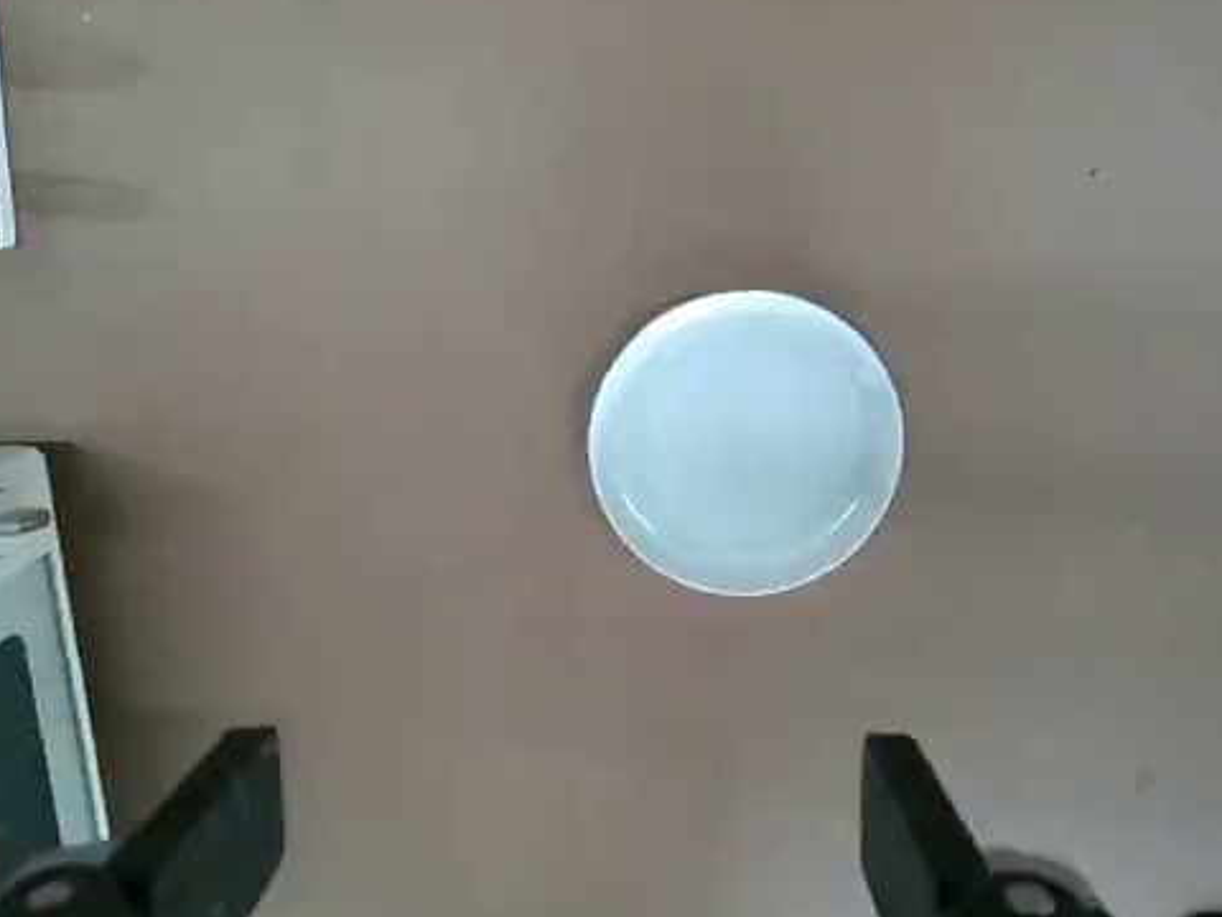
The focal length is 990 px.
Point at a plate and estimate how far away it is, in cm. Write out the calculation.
Position in the image: (747, 419)
Opposite edges: (589, 443), (902, 443)
Apparent size = 902 − 589 = 313 px
Actual size ≈ 18.8 cm
Depth = focal length × actual size / apparent size = 990 × 18.8 / 313 = 59.5 cm
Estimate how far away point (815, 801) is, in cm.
66.2
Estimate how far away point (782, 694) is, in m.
0.645
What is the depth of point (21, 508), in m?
0.555
